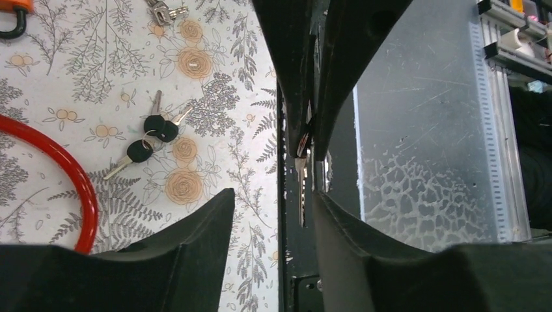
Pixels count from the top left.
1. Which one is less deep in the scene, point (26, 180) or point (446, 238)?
Point (26, 180), I think.
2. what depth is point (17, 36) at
Around 25.8 cm.
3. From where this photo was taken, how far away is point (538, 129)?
That's 77.0 cm.
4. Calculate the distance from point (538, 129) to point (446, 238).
57.0 cm
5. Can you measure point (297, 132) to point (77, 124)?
It comes to 25.5 cm.
